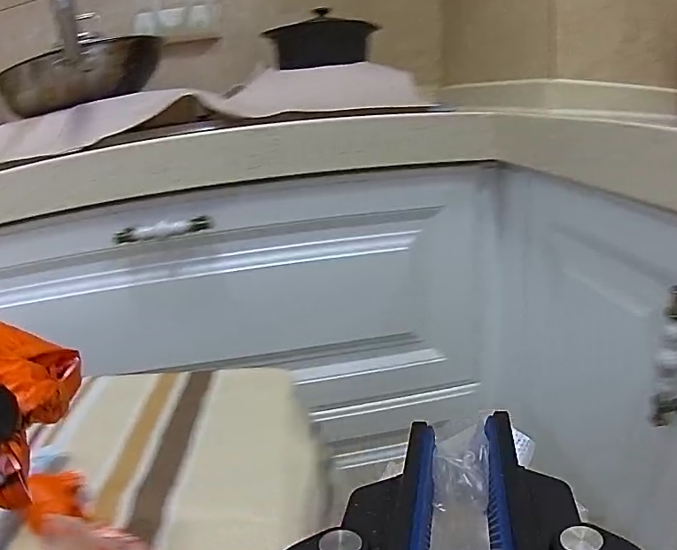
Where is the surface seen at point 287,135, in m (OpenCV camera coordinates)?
(-0.060, -0.155, 0.594)

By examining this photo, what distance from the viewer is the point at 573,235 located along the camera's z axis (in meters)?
0.518

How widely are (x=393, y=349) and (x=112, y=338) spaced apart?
37.2cm

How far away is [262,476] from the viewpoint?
1.176ft

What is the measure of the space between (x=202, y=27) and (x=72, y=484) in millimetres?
951

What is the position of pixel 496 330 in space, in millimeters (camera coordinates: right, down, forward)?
(218, 77, 729)

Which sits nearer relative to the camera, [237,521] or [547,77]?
[237,521]

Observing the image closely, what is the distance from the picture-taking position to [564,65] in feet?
2.287

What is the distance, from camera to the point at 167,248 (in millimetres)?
631

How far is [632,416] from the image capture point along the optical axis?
434 mm

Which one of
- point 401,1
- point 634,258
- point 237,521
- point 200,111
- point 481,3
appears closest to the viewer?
point 237,521

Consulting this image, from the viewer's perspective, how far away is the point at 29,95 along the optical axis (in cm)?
72.9

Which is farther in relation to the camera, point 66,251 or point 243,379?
point 66,251

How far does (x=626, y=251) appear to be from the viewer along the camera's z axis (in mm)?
426

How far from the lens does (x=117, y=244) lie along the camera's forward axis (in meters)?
0.618

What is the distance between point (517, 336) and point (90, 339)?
558 mm

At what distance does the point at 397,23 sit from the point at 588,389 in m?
0.928

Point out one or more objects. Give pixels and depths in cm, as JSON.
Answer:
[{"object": "L-shaped stone counter", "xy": [539, 143], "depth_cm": 51.7}]
